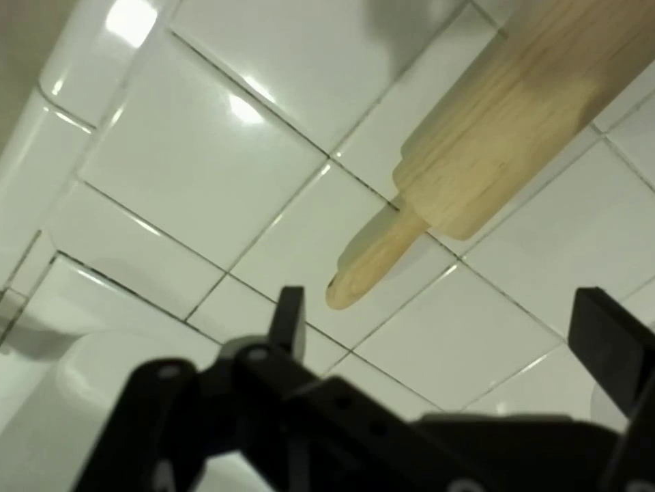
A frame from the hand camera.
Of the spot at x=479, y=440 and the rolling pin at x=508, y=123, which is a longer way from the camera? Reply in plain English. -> In this photo, of the spot at x=479, y=440 and the rolling pin at x=508, y=123, the more distant one is the rolling pin at x=508, y=123.
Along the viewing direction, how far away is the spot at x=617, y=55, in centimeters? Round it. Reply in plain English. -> The range from the camera to the spot at x=617, y=55 is 21 centimeters.
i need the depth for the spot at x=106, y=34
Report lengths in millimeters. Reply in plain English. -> The depth of the spot at x=106, y=34 is 270 millimeters.
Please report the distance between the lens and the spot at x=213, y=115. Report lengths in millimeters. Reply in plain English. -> The spot at x=213, y=115 has a depth from the camera of 288 millimeters.
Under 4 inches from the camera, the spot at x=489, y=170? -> no
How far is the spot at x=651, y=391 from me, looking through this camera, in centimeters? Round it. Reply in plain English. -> Seen from the camera, the spot at x=651, y=391 lies at a depth of 9 centimeters.
